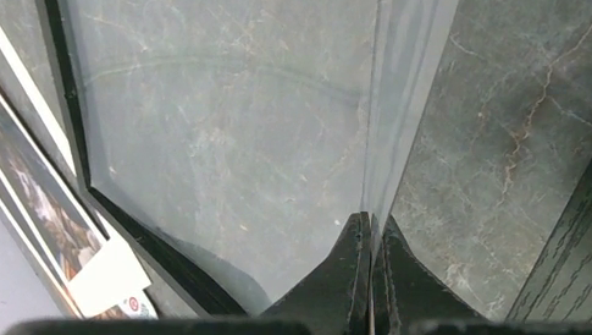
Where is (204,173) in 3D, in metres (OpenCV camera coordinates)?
(-0.048, 0.003, 0.299)

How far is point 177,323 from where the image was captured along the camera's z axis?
35mm

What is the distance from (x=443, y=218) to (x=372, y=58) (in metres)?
0.060

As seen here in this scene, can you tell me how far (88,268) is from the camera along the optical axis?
22.54 inches

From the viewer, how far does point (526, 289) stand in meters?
0.162

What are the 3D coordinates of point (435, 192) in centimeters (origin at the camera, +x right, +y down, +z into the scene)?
(4.8, 0.9, 17.6)

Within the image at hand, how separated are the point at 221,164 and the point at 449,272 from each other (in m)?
0.137

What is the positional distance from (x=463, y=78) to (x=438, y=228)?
0.187 feet

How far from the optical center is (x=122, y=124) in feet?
1.167

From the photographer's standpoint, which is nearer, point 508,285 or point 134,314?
point 508,285

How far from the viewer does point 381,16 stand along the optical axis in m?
0.164

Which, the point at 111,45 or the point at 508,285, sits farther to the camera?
the point at 111,45

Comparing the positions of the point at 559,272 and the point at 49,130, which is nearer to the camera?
the point at 559,272

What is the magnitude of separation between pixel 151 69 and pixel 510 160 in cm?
20.6

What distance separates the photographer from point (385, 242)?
0.374 ft

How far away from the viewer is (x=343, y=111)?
0.194m

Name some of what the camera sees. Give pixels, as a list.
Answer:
- clear sheet [230,53]

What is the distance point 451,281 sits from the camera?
0.616 feet
